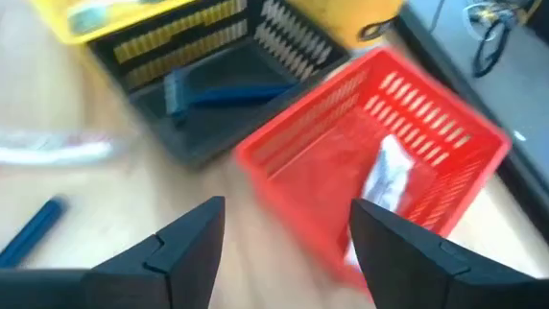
- distance camera the spot at <380, 55>
[mm] Leave out the unit.
= 236
- In this picture, how far from the camera is the spot at <374, 99> (mm)? Leave out the unit.
= 260
- Now find how far the spot at <380, 55> is from the spot at <374, 99>. [mm] Leave out the unit.
= 38
- Say whether the spot at <542, 75> is located less than 3500 millimetres from the camera that shot this. Answer yes or no.
= yes
